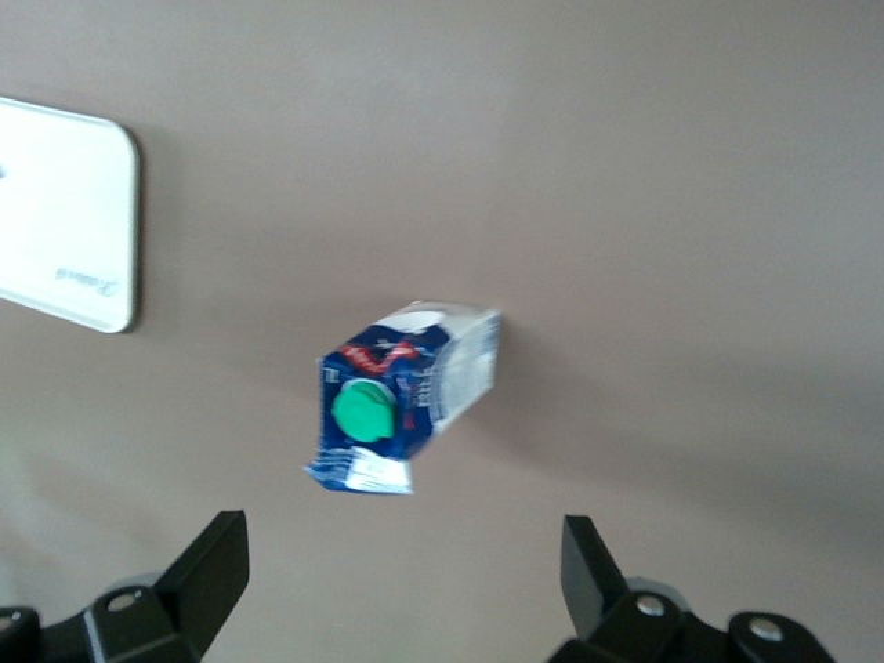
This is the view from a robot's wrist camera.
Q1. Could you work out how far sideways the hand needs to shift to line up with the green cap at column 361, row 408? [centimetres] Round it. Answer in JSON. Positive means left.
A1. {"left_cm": 3}

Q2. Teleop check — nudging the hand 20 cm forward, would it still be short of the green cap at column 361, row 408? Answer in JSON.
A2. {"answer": false}

